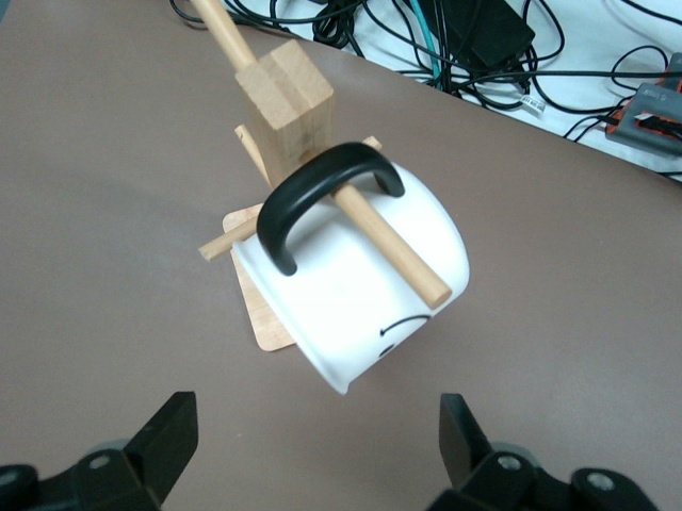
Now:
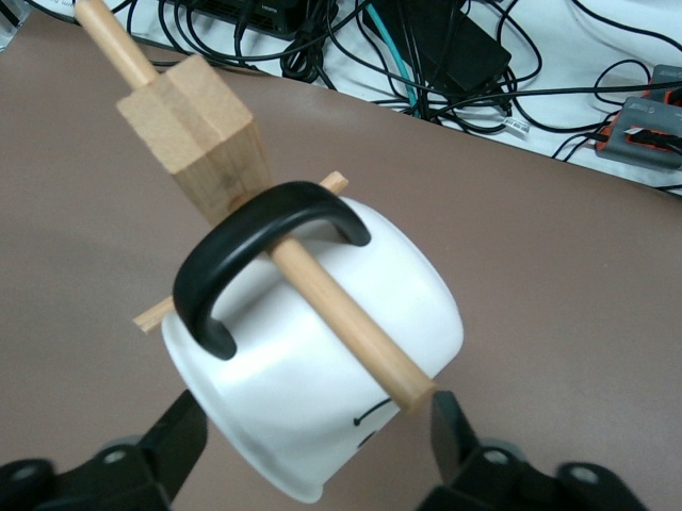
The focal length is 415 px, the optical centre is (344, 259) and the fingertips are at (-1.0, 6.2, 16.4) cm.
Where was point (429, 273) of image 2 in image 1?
[449, 223]
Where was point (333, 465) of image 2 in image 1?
[360, 367]
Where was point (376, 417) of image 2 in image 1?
[397, 333]
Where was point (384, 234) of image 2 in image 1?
[415, 189]
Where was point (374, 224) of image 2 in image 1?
[407, 180]
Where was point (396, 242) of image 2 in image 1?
[424, 195]
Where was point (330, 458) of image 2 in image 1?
[359, 360]
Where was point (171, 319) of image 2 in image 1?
[240, 245]
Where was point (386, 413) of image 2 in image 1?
[405, 330]
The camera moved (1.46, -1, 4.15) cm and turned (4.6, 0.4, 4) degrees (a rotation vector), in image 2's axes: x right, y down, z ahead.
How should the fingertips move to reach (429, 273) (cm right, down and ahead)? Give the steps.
Match in image 1: (449, 223)
Lens distortion: small
With the camera's turn undone = (449, 223) rotated by (-4.6, -0.4, -4) degrees = (444, 249)
Disparity in y = 249 − 273 = -24 px
Pixels from centre = 249 − 259 = -10 px
Depth = (focal length × move down − pixels from centre × move ahead) ÷ disparity = (415 × (-1) − (-10) × 4.15) ÷ (-24) = (-415 − (-41.5)) ÷ (-24) = -373.5 ÷ (-24) = 15.6 cm
Right of the camera = (x − centre x) × depth ÷ focal length = (429 − 344) × 15.6 ÷ 415 = 3.2 cm
Down from the camera = (y − centre y) × depth ÷ focal length = (273 − 259) × 15.6 ÷ 415 = 0.5 cm
Offset = (right, down, depth) − fingertips = (3.2, 0.5, 15.6) − (-1.0, 6.2, 16.4) = (4.2, -5.7, -0.8) cm
Would the fingertips close on that exact spot? no
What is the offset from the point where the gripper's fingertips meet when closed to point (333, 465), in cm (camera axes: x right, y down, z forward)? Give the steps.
Match in image 1: (360, 367)
Lens distortion: small
With the camera's turn undone = (360, 367) rotated by (-4.6, -0.4, -4) degrees = (366, 402)
Disparity in y = 402 − 465 = -63 px
Pixels from centre = 402 − 259 = 143 px
Depth = (focal length × move down − pixels from centre × move ahead) ÷ disparity = (415 × (-1) − 143 × 4.15) ÷ (-63) = (-415 − 593.45) ÷ (-63) = -1008.45 ÷ (-63) = 16.0 cm
Right of the camera = (x − centre x) × depth ÷ focal length = (333 − 344) × 16.0 ÷ 415 = -0.4 cm
Down from the camera = (y − centre y) × depth ÷ focal length = (465 − 259) × 16.0 ÷ 415 = 7.9 cm
Offset = (right, down, depth) − fingertips = (-0.4, 7.9, 16.0) − (-1.0, 6.2, 16.4) = (0.6, 1.7, -0.4) cm
Would the fingertips close on that exact spot? maybe
